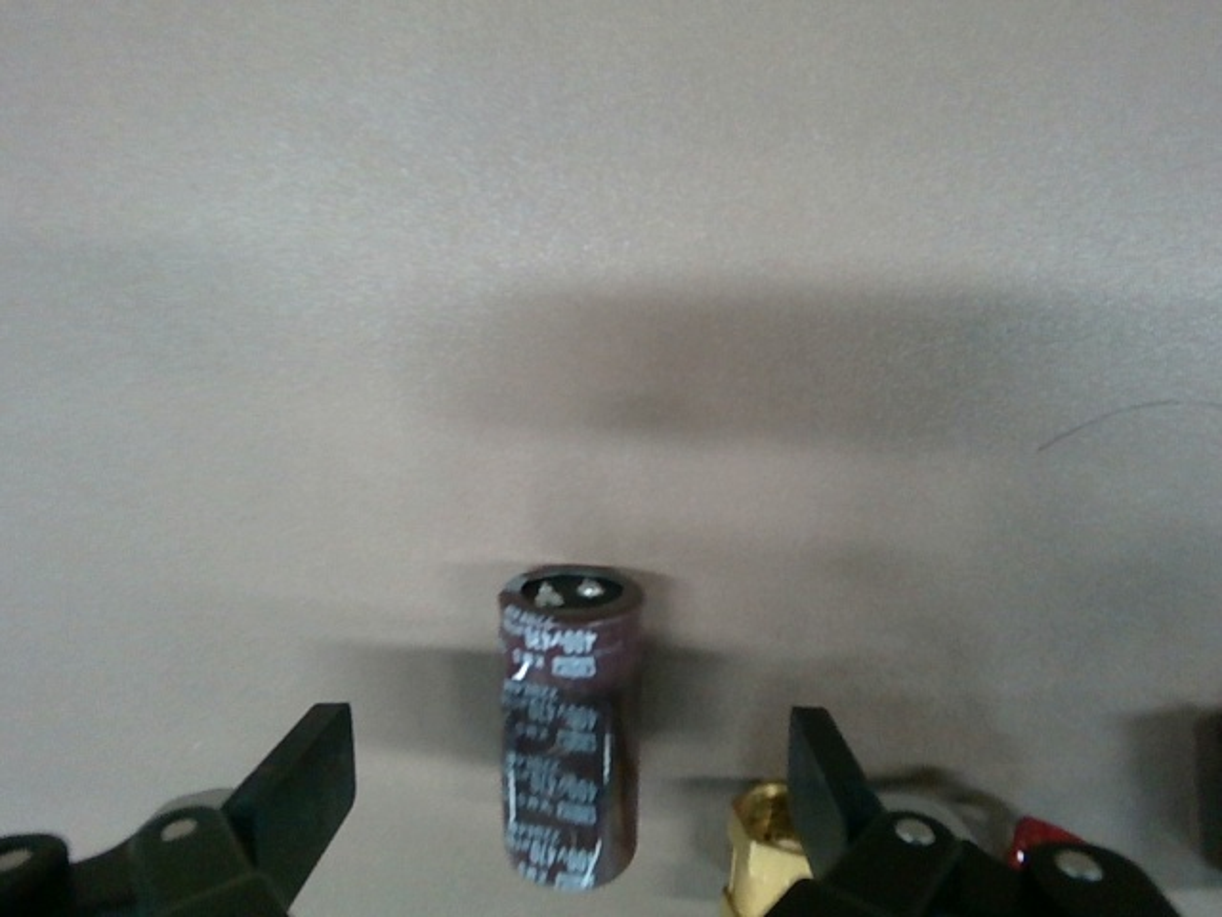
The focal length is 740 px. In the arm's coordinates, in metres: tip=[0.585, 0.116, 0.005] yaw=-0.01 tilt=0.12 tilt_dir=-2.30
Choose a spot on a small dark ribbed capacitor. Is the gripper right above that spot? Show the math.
Small dark ribbed capacitor: at (569, 619)
Where the gripper would land: (570, 746)
Error right in the image ≈ 0.004 m
Error up in the image ≈ 0.036 m
Image right, in the arm's axes = (cos(yaw), sin(yaw)) = (cos(-0.01), sin(-0.01)) = (1.000, -0.010)
Image up, in the arm's axes = (-sin(yaw), cos(yaw)) = (0.010, 1.000)
Move = error right * image right + error up * image up = 0.004 * (1.000, -0.010) + 0.036 * (0.010, 1.000) = (0.004, 0.036) m
Goal = tip + move = (0.585, 0.116) + (0.004, 0.036) = (0.589, 0.152) m
Length of the move = sqrt(0.004^2 + 0.036^2) = 0.036 m
Lined up (within 0.02 m)? 0.036 >= 0.02, so no
